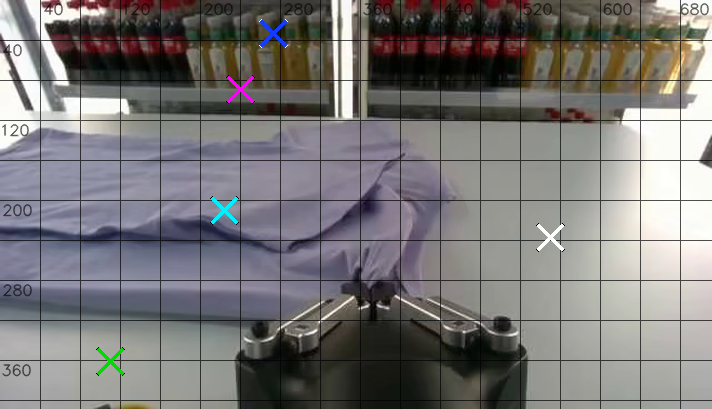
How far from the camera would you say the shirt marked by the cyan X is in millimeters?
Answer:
318
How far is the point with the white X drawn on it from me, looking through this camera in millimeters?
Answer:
316
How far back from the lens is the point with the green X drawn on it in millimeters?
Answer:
211
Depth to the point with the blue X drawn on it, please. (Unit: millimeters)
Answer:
1056
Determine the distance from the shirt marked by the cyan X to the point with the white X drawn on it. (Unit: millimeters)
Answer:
282
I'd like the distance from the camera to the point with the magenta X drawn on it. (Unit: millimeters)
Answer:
1101
